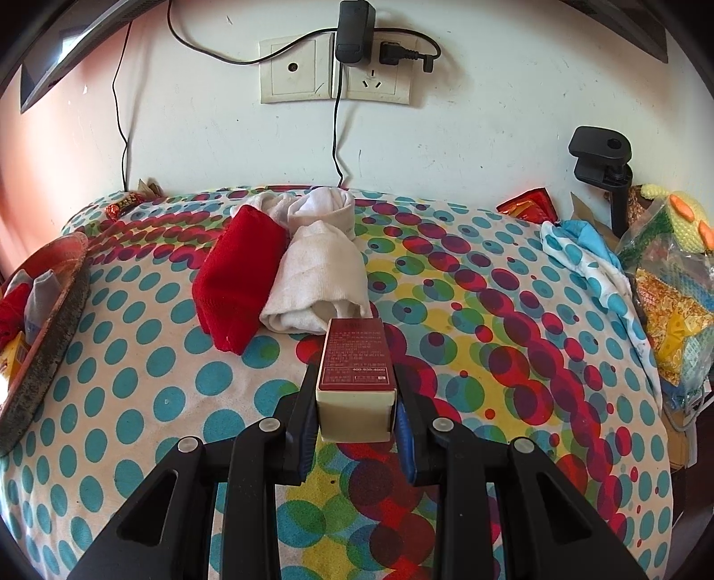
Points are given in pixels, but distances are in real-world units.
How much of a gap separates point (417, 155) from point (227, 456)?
0.325 m

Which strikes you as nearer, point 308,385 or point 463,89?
point 308,385

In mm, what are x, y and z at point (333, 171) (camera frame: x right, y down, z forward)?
(-27, -161, 307)

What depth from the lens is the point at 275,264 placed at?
17.5cm

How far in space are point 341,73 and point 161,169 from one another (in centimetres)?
29.9

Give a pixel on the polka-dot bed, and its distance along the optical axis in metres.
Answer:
[491,312], 0.187 metres

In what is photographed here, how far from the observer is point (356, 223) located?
0.264m

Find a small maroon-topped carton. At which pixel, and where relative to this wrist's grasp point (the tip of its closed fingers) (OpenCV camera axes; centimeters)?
[355,370], offset (-0.1, -1.1, -2.7)

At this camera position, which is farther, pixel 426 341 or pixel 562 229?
pixel 562 229

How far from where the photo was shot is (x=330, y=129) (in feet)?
0.882

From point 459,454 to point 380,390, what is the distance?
0.122 feet

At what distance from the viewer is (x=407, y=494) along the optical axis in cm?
10.4

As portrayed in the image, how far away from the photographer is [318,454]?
0.386 ft

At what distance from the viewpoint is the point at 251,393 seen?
13.8 cm

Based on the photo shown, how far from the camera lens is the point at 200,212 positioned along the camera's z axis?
0.284m

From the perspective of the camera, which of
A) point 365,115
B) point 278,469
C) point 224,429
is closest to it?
point 278,469

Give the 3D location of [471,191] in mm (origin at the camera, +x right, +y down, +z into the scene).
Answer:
(145, -140, 301)

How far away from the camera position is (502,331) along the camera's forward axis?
0.174 meters

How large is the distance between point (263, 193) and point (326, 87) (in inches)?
5.56
